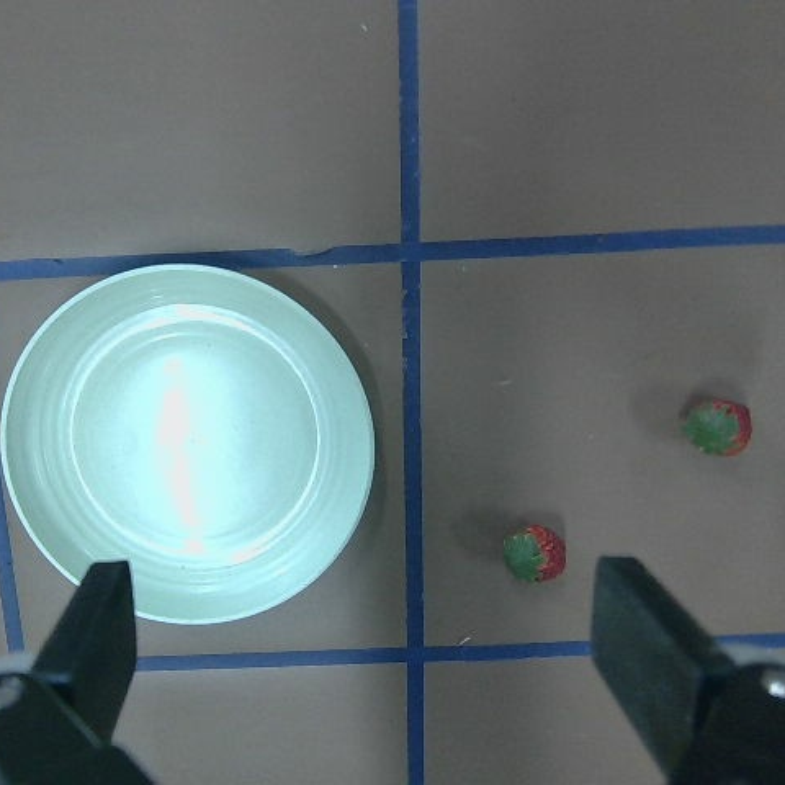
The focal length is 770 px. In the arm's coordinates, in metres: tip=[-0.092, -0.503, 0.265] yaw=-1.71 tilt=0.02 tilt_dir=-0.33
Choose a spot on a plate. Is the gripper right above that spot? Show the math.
Plate: pixel (187, 434)
Spot straight below the gripper: (338, 373)
Offset right in the picture: about -0.083 m
Offset up in the picture: about -0.036 m
Picture right, in the arm's axes = (cos(yaw), sin(yaw)) = (cos(-1.71), sin(-1.71)) = (-0.139, -0.990)
Picture up, in the arm's axes = (-sin(yaw), cos(yaw)) = (0.990, -0.139)
Move = offset right * picture right + offset up * picture up = -0.083 * (-0.139, -0.990) + (-0.036) * (0.990, -0.139) = (-0.024, 0.087) m
Goal = tip + move = (-0.092, -0.503) + (-0.024, 0.087) = (-0.116, -0.416) m
Length of the move = sqrt((-0.024)^2 + 0.087^2) = 0.090 m
Lined up (within 0.02 m)? 0.090 >= 0.02, so no
